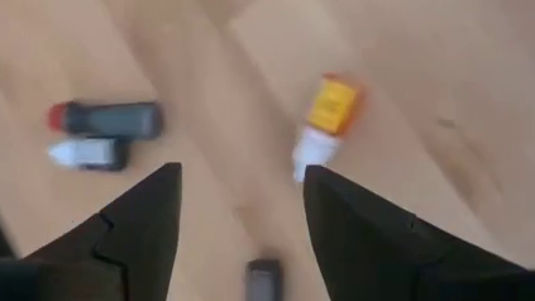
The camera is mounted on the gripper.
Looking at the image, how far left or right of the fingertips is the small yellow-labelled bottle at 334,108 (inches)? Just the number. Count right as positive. 1.6
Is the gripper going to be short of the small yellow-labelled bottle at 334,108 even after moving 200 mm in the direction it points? No.
